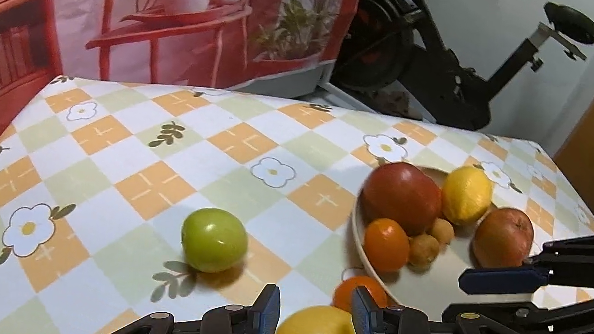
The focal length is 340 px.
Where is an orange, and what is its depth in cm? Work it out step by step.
Location: (384, 241)
Edge pixels: (384, 218), (388, 271)
Apparent size = √((388 − 384)² + (271 − 218)²) = 53 px
Actual size ≈ 4.0 cm
Distance from the camera = focal length × actual size ÷ apparent size = 340 × 4.0 ÷ 53 = 25.7 cm
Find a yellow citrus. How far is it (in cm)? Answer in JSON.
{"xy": [468, 188], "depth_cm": 30.1}
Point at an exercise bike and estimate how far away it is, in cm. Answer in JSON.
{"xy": [379, 53], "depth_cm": 123.3}
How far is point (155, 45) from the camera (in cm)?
64.0
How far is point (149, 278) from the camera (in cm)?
22.0
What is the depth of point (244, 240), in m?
0.232
